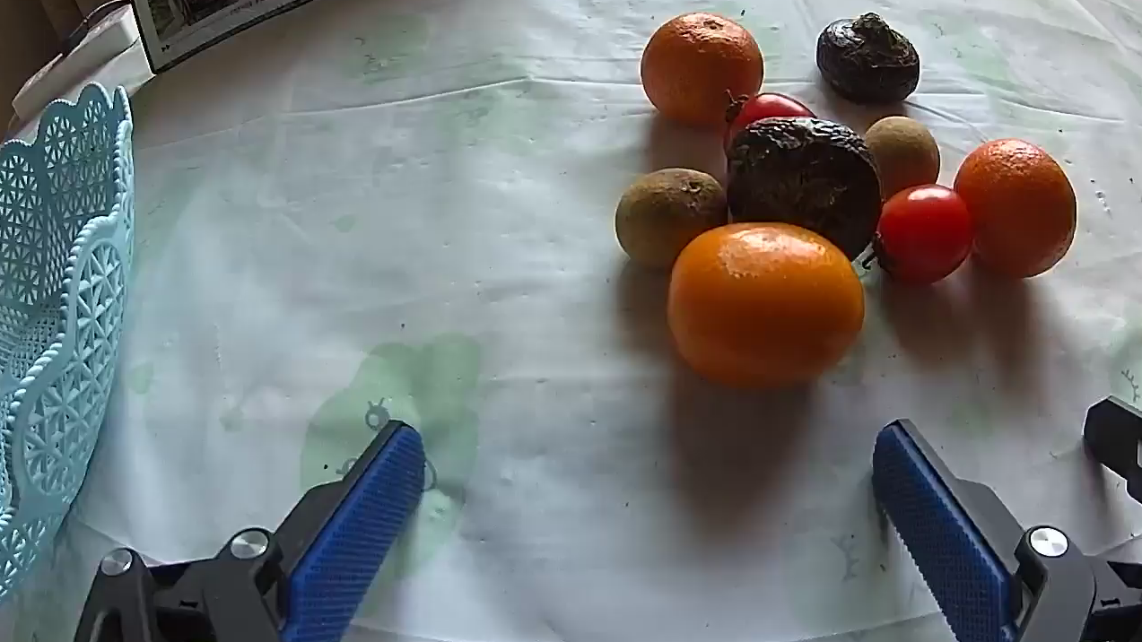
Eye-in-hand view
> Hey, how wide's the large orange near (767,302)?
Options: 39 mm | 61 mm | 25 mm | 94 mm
39 mm
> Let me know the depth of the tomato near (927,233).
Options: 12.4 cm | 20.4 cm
12.4 cm
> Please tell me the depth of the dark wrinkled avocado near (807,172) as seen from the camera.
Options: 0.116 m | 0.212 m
0.116 m
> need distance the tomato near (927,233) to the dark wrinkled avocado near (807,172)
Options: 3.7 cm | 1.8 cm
3.7 cm
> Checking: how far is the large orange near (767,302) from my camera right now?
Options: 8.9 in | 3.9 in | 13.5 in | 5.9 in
3.9 in
